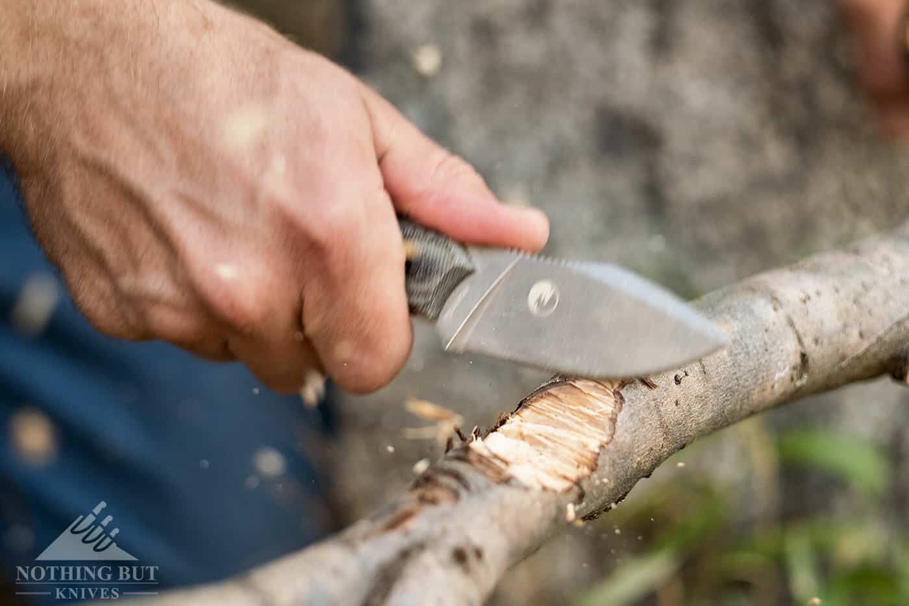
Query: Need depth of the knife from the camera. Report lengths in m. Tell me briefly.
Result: 0.303 metres.
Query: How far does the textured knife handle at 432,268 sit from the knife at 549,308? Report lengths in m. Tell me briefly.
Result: Just about 0.041 metres.
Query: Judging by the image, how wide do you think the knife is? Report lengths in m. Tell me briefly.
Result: Looks like 0.029 metres.
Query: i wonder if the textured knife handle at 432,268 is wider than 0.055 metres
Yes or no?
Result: no
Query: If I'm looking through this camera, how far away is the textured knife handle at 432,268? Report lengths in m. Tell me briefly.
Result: Somewhere near 0.326 metres.
